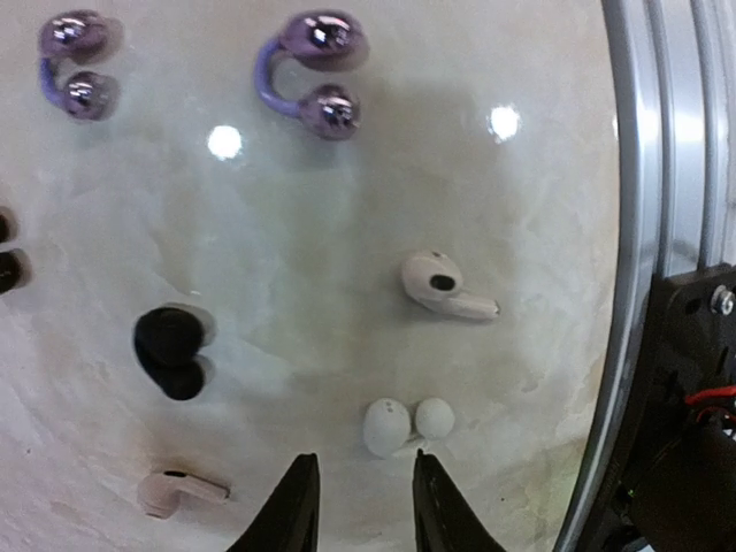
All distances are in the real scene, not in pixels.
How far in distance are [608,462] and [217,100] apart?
20.3 cm

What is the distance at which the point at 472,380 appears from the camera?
117mm

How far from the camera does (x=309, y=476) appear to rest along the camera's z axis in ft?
0.274

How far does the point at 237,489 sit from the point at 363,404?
60 millimetres

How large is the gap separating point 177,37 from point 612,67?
0.410ft

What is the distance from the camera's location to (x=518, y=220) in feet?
0.341

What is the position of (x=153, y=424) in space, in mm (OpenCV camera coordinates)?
(-70, 51, 111)

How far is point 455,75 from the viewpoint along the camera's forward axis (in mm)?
91

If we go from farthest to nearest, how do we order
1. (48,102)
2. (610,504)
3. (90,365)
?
(610,504)
(90,365)
(48,102)

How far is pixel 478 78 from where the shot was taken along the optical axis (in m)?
0.092

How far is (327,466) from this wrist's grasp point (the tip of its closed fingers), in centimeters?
3.5

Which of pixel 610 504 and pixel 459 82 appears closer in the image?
pixel 459 82

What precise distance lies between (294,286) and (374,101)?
5.2cm

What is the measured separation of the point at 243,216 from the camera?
9.6cm

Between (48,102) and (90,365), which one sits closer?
(48,102)

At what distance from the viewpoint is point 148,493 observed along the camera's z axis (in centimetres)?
10.6

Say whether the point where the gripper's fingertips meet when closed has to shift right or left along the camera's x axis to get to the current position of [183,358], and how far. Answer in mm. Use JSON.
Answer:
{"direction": "left", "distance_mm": 48}

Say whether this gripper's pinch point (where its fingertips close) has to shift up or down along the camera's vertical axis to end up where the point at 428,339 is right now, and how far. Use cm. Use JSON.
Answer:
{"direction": "up", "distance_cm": 3.3}

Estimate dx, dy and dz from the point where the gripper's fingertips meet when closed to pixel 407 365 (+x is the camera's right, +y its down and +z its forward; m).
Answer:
(0.012, -0.025, 0.021)

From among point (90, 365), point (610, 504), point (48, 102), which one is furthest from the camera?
point (610, 504)

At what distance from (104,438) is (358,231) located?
0.382 ft

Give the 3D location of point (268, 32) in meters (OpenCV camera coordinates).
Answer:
(-0.024, -0.059, 0.083)

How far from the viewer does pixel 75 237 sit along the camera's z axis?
91 mm

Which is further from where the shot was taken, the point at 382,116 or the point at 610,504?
the point at 610,504

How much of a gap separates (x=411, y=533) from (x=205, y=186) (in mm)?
151

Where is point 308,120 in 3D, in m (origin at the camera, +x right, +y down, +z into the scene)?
(-0.013, -0.034, 0.084)

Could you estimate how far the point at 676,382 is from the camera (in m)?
0.123
